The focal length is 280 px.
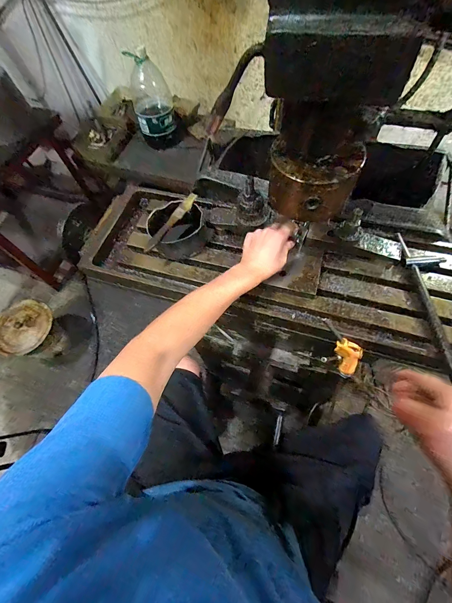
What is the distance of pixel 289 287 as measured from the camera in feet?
1.633

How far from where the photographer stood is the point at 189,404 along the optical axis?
66.2 cm

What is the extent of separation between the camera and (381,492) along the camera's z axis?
111.1 centimetres

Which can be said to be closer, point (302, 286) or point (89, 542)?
point (89, 542)

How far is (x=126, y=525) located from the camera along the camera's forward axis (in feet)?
0.739

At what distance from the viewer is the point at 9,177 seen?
4.629 feet

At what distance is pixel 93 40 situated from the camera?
1.536 metres

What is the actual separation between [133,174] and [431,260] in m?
1.530

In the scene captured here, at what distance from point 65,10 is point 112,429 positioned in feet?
6.925

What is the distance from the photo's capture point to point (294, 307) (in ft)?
1.670

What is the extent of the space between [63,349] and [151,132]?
1.148 m

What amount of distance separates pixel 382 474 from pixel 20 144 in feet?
6.775

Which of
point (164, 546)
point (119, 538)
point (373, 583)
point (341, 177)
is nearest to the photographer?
point (119, 538)

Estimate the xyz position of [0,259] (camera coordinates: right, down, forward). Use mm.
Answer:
(-1280, -239, 1600)

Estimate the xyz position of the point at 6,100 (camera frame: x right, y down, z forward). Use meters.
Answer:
(-0.842, -0.770, 1.078)

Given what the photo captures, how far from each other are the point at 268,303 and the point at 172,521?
1.126 ft

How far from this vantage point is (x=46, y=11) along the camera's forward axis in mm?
1437

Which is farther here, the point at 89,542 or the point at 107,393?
the point at 107,393

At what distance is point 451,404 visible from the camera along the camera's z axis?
0.306m

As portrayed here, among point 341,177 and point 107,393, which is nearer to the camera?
point 107,393

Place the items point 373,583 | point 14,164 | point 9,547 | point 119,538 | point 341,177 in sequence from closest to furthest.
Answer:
point 9,547 → point 119,538 → point 341,177 → point 373,583 → point 14,164

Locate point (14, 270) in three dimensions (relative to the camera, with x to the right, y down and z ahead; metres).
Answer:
(-1.207, -0.179, 1.603)

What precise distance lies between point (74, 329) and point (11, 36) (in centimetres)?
153.2
